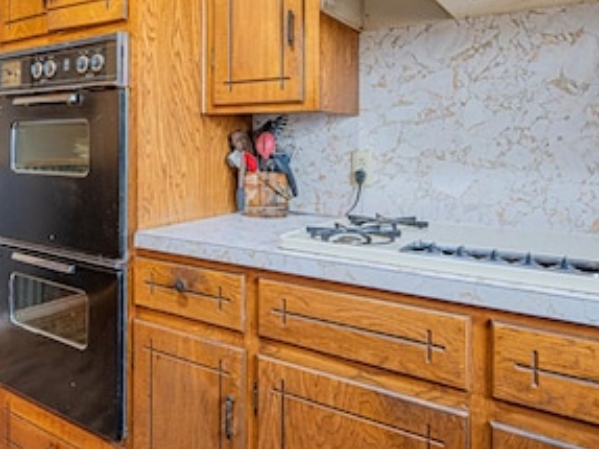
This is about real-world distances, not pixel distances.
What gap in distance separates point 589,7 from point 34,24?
1715mm

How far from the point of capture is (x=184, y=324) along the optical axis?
5.06 ft

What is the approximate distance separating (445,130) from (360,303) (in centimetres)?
80

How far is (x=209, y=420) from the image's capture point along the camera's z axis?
59.9 inches

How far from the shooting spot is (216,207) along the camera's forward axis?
1.96m

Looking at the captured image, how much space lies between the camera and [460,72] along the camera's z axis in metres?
1.79

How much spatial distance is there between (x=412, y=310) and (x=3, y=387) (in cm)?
156

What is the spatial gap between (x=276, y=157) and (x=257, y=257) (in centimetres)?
68

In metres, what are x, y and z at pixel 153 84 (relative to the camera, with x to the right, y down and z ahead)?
(-0.45, -0.43, 1.59)

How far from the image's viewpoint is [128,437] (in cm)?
168

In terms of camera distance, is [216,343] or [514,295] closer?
[514,295]

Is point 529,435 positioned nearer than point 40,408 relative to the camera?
Yes

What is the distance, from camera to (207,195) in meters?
1.91

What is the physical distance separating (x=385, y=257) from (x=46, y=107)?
1172mm

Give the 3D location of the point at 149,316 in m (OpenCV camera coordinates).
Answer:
(-0.45, 0.26, 1.60)

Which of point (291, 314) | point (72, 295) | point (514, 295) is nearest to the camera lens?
point (514, 295)

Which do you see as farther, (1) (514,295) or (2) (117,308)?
(2) (117,308)

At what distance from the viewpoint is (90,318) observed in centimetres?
166

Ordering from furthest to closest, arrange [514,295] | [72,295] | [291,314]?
[72,295], [291,314], [514,295]

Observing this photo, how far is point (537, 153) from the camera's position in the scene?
68.3 inches

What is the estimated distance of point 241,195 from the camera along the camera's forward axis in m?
2.02

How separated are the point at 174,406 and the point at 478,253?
894mm

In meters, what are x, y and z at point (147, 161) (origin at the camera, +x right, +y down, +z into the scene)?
(-0.47, -0.19, 1.61)
